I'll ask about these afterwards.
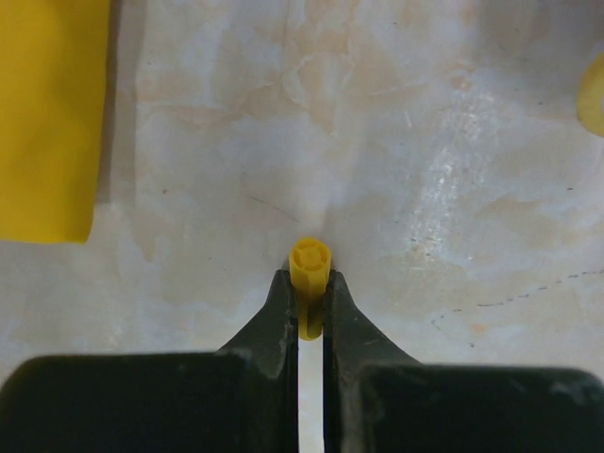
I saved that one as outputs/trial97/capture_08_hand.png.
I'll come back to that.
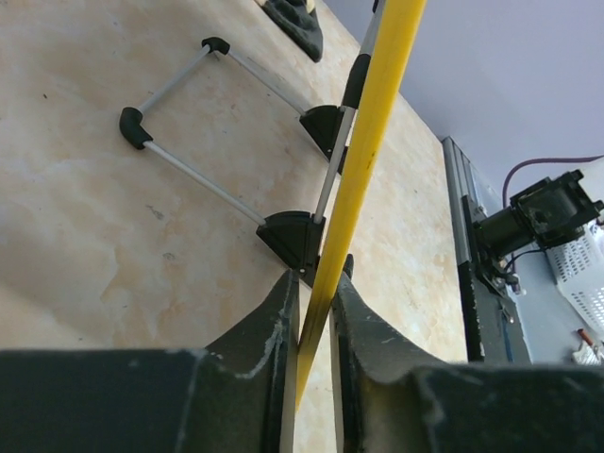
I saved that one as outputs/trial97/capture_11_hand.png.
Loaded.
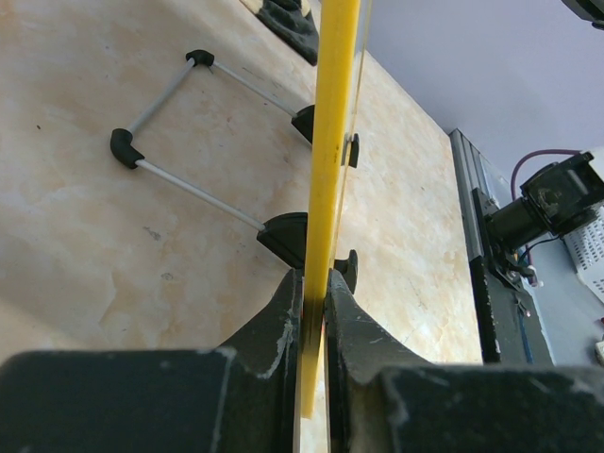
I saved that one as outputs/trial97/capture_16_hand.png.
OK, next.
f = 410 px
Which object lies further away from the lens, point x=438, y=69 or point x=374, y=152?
point x=438, y=69
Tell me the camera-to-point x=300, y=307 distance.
~114 mm
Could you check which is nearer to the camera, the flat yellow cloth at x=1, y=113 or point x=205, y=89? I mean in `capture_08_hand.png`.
the flat yellow cloth at x=1, y=113
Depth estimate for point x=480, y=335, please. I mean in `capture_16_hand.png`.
~433 mm
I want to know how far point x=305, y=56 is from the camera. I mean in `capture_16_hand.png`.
~494 mm
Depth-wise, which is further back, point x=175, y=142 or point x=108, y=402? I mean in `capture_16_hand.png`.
point x=175, y=142
